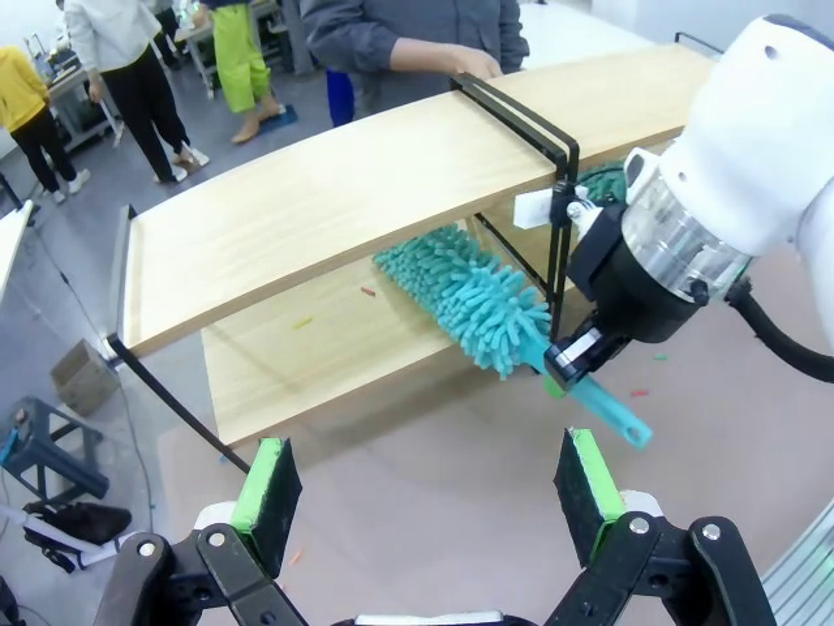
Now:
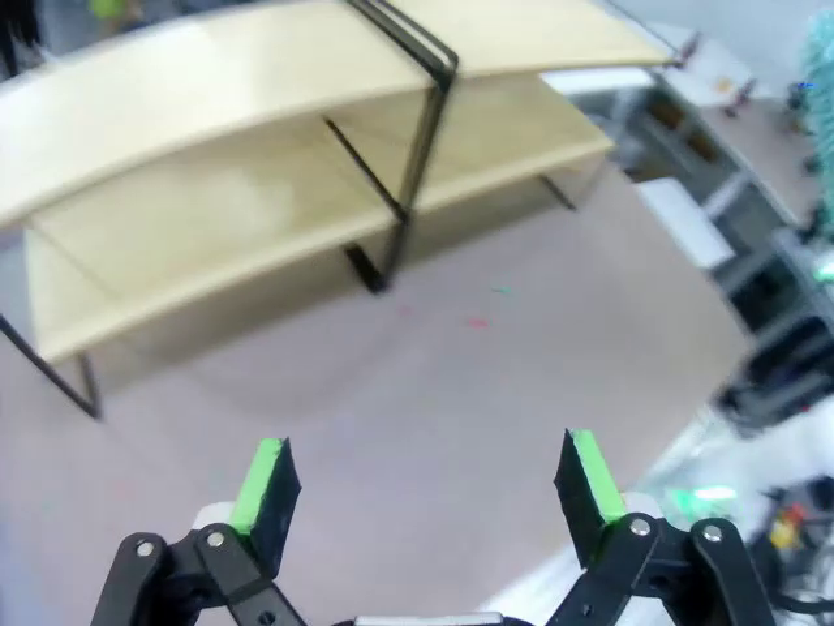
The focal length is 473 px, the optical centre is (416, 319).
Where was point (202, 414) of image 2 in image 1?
[374, 491]
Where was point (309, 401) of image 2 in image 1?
[476, 477]
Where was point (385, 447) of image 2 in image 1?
[547, 519]
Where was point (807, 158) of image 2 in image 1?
out of view
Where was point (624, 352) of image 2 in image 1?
[783, 406]
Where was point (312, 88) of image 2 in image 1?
[446, 194]
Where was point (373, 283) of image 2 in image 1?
hidden
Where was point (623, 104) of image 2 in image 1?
hidden
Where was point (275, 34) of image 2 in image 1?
[407, 143]
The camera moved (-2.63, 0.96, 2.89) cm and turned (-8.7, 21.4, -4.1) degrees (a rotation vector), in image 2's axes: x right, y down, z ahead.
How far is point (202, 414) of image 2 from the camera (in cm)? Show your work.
Match in image 1: (374, 491)
Lens distortion: too large to triangulate
Depth by eye ≈ 51.3 cm
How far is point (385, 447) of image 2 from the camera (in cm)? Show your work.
Match in image 1: (547, 519)
Lens distortion: too large to triangulate
Depth by eye ≈ 54.7 cm
